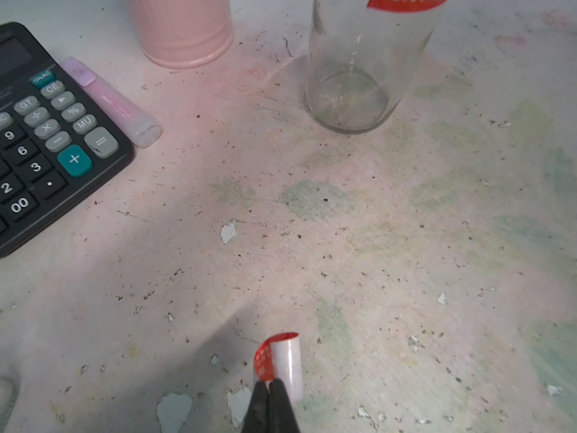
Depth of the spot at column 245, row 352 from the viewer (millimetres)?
141 mm
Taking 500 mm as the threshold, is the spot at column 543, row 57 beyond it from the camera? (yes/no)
No
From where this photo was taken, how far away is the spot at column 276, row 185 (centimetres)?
19.0 cm
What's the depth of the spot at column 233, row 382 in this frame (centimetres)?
13.4 cm
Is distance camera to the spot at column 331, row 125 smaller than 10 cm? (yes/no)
No
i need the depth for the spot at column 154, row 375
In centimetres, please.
13.3 cm
